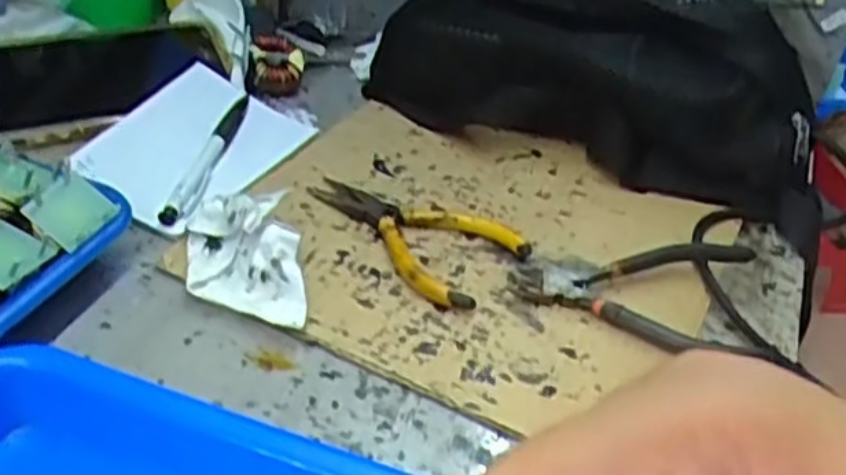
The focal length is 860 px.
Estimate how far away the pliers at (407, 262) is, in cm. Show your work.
Edge pixels: (307, 191), (531, 247)
Physical size parallel to the image plane ≈ 12.5 cm
Size in pixels = √((531 - 307)² + (247 - 191)²) = 231 px
Depth = focal length · physical size / size in pixels = 860 · 12.5 / 231 = 46.5 cm
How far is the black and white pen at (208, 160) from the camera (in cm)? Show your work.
Edge pixels: (248, 95), (163, 225)
Physical size parallel to the image plane ≈ 9.1 cm
Size in pixels = √((248 - 163)² + (225 - 95)²) = 155 px
Depth = focal length · physical size / size in pixels = 860 · 9.1 / 155 = 50.5 cm
